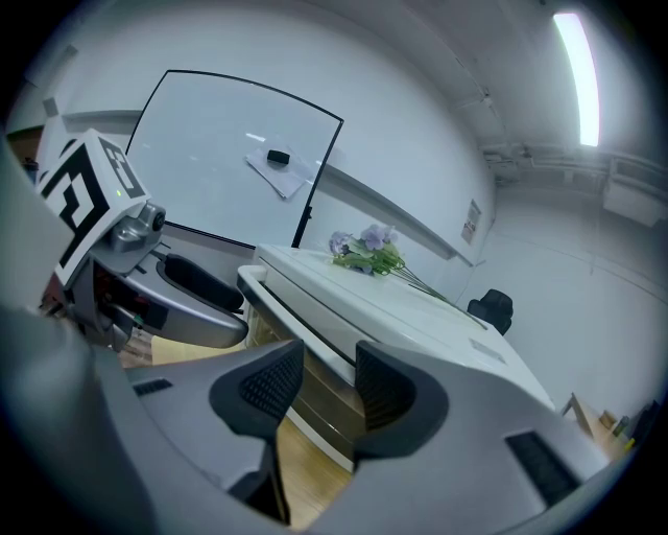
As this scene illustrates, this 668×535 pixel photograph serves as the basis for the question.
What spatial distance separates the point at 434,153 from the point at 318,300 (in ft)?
5.979

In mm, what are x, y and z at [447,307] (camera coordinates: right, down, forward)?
(188, 71, 221)

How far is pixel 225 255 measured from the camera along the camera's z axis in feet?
3.372

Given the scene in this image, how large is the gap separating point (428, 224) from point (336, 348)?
1.651 meters

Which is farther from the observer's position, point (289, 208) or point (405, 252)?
point (405, 252)

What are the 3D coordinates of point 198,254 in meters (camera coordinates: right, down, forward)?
(-0.974, -0.072, 0.950)

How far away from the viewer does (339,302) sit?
14.8 centimetres

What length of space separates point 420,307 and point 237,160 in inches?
37.33

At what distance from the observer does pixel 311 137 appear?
72.4 cm

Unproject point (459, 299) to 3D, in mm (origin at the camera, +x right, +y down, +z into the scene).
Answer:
(2136, 590, 2198)

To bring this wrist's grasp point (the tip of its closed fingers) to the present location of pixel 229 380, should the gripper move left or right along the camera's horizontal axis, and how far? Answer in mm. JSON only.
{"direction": "left", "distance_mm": 33}

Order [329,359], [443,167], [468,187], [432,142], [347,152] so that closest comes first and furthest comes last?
[329,359], [347,152], [432,142], [443,167], [468,187]

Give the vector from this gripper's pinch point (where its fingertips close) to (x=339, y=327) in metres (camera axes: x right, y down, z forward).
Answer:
(0.014, 0.007, 0.038)

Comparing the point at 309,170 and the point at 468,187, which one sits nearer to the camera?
the point at 309,170

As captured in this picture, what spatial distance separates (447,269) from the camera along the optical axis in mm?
1981

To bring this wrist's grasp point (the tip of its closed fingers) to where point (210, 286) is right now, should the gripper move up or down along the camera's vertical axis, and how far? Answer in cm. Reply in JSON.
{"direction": "up", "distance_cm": 2.8}

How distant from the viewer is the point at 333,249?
0.267 m

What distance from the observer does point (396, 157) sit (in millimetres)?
1077

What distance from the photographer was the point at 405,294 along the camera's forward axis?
234 millimetres

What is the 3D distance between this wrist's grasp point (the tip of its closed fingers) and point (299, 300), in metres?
0.078

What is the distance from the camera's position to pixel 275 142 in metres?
0.675

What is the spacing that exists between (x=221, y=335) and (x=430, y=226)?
1762 mm

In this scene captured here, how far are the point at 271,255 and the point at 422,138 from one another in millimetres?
1699

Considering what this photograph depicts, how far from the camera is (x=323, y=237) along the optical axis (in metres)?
1.249

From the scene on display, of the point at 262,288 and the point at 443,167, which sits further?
the point at 443,167

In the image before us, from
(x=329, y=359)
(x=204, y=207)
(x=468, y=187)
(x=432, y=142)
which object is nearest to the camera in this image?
(x=329, y=359)

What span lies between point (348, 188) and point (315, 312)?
1.230 metres
